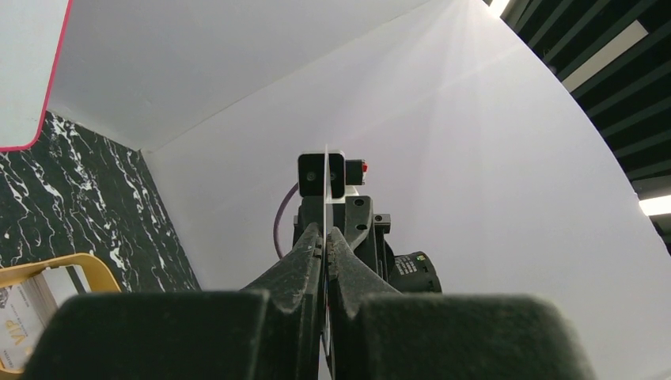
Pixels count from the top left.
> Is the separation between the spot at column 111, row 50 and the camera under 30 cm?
no
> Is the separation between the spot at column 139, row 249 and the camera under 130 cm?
yes
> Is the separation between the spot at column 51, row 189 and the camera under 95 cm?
yes
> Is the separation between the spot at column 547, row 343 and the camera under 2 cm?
no
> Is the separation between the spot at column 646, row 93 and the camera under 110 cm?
no
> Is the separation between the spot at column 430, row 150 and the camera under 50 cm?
no
